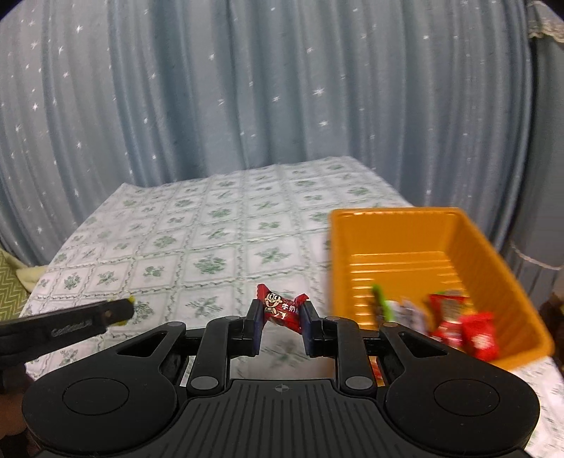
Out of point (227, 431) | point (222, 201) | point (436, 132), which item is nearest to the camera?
point (227, 431)

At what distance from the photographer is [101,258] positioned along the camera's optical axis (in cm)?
44.4

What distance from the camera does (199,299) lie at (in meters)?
0.344

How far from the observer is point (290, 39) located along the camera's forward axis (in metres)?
0.621

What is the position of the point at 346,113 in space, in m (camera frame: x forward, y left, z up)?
(0.727, -0.201, 0.404)

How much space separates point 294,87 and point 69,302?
80.5cm

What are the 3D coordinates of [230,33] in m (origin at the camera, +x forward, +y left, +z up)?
(0.562, 0.144, 0.597)

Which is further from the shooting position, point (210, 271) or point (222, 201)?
point (222, 201)

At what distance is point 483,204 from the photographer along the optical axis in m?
0.969

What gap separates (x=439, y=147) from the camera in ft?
2.554

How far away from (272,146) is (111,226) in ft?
1.783

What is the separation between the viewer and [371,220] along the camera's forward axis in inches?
14.21

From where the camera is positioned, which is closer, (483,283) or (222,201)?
(483,283)

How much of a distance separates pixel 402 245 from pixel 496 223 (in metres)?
1.102

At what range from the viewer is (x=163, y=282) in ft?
1.237

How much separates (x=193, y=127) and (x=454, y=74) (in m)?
0.978

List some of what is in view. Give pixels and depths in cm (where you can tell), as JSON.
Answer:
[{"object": "orange plastic bin", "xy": [398, 243], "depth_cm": 36.6}, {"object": "green zigzag cloth", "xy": [11, 285]}, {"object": "red wrapped candy", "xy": [282, 312], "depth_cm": 13.4}]

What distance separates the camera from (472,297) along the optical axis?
269 millimetres
